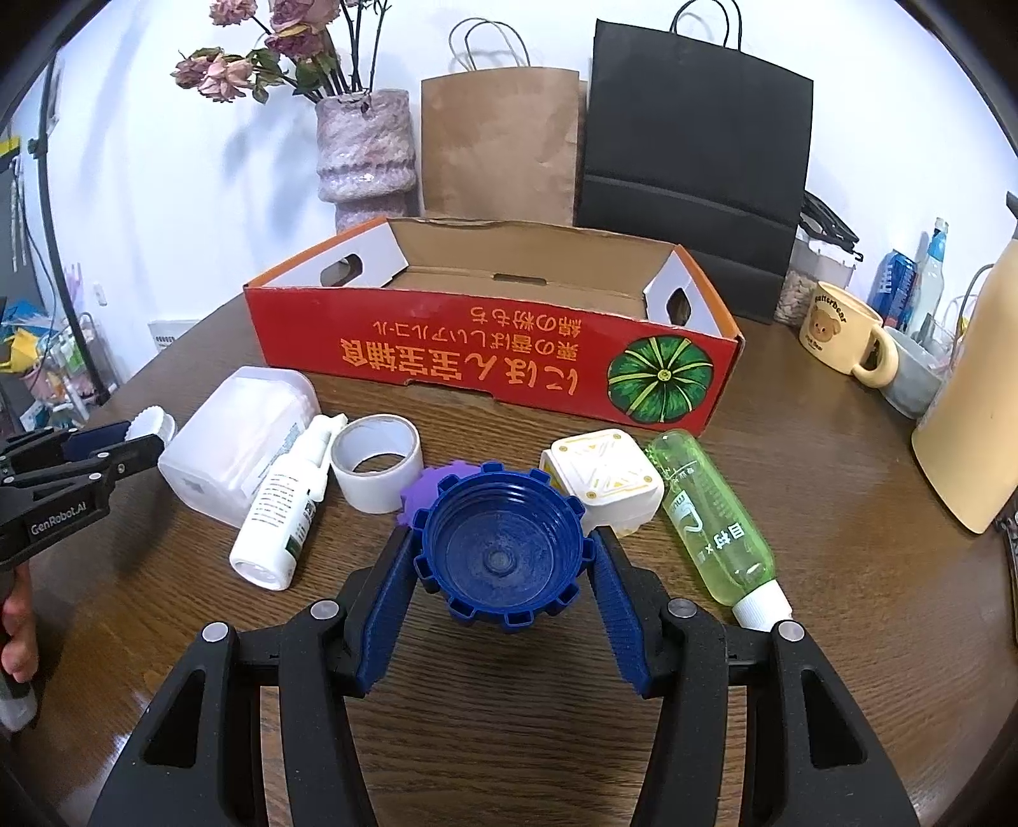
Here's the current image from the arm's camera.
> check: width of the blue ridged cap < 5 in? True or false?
True
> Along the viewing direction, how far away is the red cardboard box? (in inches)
7.5
